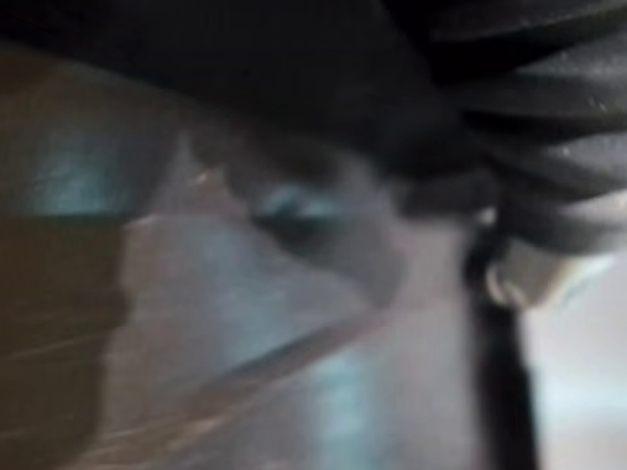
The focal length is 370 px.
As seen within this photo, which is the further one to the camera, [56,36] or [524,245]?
[524,245]

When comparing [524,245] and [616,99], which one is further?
[524,245]

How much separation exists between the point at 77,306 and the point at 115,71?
0.133 feet

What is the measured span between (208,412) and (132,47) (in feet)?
0.234

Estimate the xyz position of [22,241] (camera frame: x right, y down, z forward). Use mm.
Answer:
(-43, 1, 57)

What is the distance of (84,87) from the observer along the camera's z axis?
63 millimetres

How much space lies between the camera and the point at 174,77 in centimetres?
7.2

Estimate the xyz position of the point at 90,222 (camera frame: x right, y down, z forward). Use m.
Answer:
(-0.038, -0.002, 0.064)

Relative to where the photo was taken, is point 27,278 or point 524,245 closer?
point 27,278

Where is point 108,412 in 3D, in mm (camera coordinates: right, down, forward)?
(-35, 30, 64)

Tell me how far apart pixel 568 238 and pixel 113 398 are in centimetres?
10.2

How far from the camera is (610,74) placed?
0.060 meters

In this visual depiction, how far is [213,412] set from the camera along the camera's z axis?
0.262 ft

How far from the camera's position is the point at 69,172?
0.062m

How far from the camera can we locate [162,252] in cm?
7.3

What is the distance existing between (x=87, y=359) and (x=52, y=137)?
36mm

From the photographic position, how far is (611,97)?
6.1cm

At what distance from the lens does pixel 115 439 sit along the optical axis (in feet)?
0.213

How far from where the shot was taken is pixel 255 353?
8.8 cm

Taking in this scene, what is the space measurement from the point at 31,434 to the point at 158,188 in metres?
0.044

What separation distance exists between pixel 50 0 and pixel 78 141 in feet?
0.066
